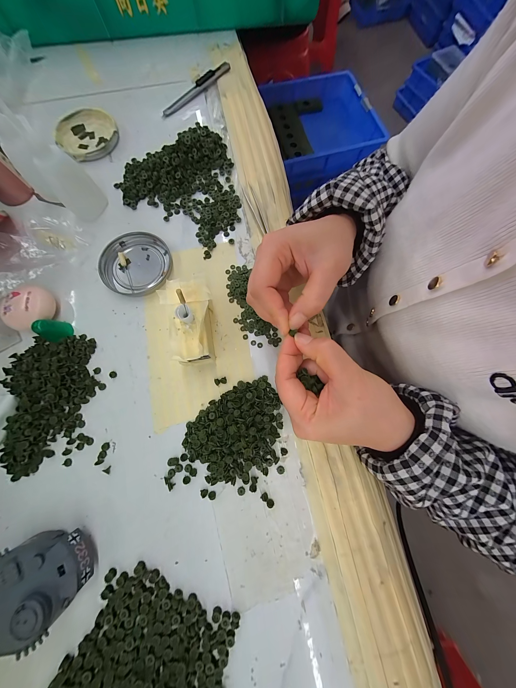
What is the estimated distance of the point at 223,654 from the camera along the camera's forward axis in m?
0.17

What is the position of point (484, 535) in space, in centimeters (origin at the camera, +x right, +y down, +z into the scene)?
(18.8, 15.9, 18.1)

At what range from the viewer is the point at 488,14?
3.957 feet

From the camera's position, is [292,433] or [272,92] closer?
[292,433]

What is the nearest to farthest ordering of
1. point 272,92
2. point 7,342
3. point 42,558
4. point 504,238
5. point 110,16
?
point 504,238 → point 42,558 → point 7,342 → point 110,16 → point 272,92

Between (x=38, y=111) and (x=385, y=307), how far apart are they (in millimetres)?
555

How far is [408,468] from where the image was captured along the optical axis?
149 millimetres

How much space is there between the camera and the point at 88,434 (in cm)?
21.6

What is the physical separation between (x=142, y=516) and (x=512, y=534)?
1.035 ft

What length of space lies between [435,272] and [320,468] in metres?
0.20

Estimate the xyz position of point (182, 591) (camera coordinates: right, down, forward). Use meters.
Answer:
(-0.065, 0.213, 0.187)

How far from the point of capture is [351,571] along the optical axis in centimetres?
18.7

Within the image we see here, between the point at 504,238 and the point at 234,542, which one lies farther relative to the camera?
the point at 234,542

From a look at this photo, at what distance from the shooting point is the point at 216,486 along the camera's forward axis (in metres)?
0.21

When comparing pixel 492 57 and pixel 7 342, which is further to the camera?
pixel 7 342

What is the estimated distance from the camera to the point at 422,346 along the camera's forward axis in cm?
18.5

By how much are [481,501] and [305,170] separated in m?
0.92

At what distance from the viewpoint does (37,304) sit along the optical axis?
23.3 centimetres

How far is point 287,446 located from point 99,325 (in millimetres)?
238

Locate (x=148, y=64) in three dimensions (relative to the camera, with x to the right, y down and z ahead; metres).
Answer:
(-0.172, -0.440, 0.342)

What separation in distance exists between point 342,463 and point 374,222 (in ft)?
0.71

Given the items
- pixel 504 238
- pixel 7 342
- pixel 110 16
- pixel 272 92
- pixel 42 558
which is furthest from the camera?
pixel 272 92

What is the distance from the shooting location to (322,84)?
830 millimetres
